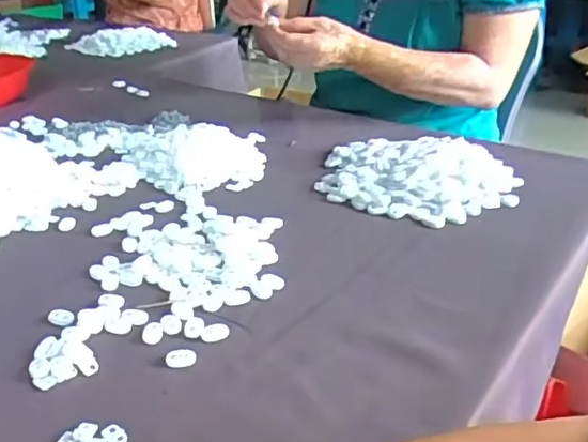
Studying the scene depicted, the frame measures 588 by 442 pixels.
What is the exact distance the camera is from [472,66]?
901mm

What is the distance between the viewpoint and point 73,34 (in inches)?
61.80

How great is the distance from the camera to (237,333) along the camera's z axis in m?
0.504

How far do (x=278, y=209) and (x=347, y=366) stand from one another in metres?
0.272

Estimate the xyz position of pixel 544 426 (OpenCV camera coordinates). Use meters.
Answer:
(0.136, 0.113, 0.350)

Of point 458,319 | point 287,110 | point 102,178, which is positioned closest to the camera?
point 458,319

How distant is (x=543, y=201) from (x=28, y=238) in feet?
1.879

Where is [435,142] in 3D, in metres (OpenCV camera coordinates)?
(0.175, -0.097, 0.803)

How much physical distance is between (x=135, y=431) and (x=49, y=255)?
272 millimetres

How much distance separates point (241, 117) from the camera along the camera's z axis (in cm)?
97.3

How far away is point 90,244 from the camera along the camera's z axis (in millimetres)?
629

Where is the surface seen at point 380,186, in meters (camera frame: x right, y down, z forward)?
(0.097, -0.038, 0.725)

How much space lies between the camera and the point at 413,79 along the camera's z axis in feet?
2.965

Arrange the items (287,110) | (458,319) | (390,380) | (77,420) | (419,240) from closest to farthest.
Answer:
(77,420) → (390,380) → (458,319) → (419,240) → (287,110)

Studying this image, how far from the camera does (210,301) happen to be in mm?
540

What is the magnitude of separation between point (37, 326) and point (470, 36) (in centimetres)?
69.5

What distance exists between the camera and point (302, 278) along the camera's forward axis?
22.99 inches

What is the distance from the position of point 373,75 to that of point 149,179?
354mm

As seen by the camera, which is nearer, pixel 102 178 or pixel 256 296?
pixel 256 296

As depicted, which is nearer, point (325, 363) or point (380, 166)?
point (325, 363)

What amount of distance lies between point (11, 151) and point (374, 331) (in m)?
0.571

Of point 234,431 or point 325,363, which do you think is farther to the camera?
point 325,363

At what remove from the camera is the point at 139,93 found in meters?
1.119
